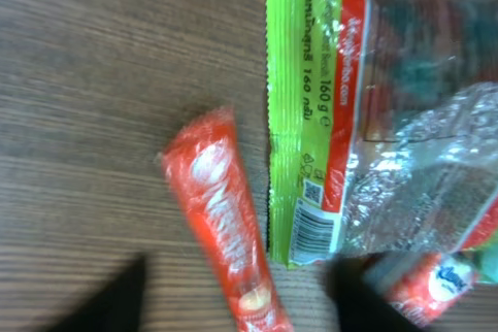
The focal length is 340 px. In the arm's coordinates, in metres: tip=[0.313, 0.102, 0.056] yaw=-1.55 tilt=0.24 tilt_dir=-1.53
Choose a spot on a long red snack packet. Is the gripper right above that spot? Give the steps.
Long red snack packet: pixel (205, 173)
Where the gripper would land: (215, 191)
Gap right in the picture ≈ -0.004 m
Gap up in the picture ≈ 0.009 m
Picture right, in the arm's axes = (cos(yaw), sin(yaw)) = (cos(-1.55), sin(-1.55)) = (0.021, -1.000)
Picture up, in the arm's axes = (-sin(yaw), cos(yaw)) = (1.000, 0.021)
Move = gap right × picture right + gap up × picture up = -0.004 × (0.021, -1.000) + 0.009 × (1.000, 0.021) = (0.009, 0.004) m
Goal = tip + move = (0.313, 0.102) + (0.009, 0.004) = (0.322, 0.106) m
Length of the move = √(0.009² + 0.004²) = 0.010 m
Lined up (within 0.02 m)? 0.010 < 0.02, so yes
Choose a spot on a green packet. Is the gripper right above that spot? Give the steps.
Green packet: pixel (400, 65)
Where the gripper would land: (215, 191)
Gap right in the picture ≈ 0.065 m
Gap up in the picture ≈ 0.049 m
Picture right, in the arm's axes = (cos(yaw), sin(yaw)) = (cos(-1.55), sin(-1.55)) = (0.021, -1.000)
Picture up, in the arm's axes = (-sin(yaw), cos(yaw)) = (1.000, 0.021)
Move = gap right × picture right + gap up × picture up = 0.065 × (0.021, -1.000) + 0.049 × (1.000, 0.021) = (0.050, -0.064) m
Goal = tip + move = (0.313, 0.102) + (0.050, -0.064) = (0.363, 0.038) m
Length of the move = √(0.050² + (-0.064)²) = 0.081 m
Lined up (within 0.02 m)? 0.081 ≥ 0.02, so no
